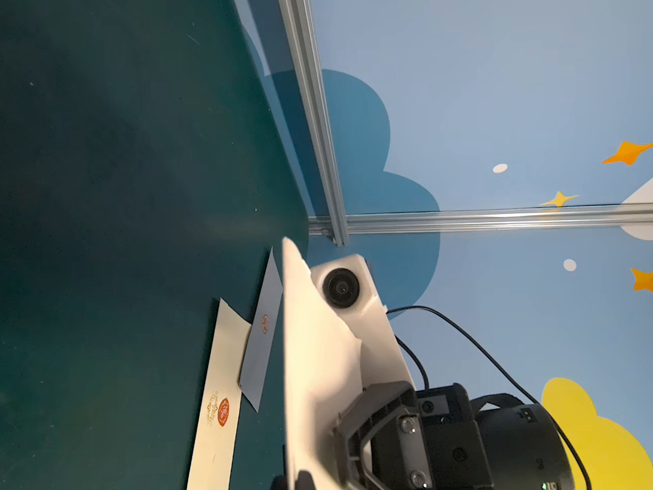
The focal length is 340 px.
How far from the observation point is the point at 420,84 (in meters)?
0.562

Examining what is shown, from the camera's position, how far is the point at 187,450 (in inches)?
11.82

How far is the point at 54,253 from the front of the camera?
176 millimetres

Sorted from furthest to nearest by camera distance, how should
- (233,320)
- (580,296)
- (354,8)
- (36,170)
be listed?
(580,296), (354,8), (233,320), (36,170)

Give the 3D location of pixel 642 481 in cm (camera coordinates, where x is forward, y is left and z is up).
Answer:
(63.3, -55.9, -39.4)

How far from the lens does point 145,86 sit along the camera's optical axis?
0.852 ft

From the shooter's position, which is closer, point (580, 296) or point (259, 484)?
point (259, 484)

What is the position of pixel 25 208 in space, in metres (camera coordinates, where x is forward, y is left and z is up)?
(0.162, 0.154, 0.017)

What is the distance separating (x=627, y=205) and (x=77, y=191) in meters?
0.993

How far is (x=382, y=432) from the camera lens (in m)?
0.153

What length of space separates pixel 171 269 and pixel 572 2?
548mm

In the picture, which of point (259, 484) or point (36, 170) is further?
point (259, 484)

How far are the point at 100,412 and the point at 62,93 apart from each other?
183 mm

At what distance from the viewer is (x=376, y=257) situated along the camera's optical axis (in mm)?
827

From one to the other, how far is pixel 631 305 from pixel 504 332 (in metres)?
0.249

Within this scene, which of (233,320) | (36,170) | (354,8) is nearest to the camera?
(36,170)

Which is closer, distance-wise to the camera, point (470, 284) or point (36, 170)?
point (36, 170)

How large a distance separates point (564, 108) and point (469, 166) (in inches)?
6.32

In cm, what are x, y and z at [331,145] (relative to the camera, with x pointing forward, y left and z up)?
(58.9, -0.4, 15.1)

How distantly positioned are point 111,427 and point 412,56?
0.547 m

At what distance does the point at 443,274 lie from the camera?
0.801 m

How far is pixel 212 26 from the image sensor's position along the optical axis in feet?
1.220

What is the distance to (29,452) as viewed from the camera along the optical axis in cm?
15.5
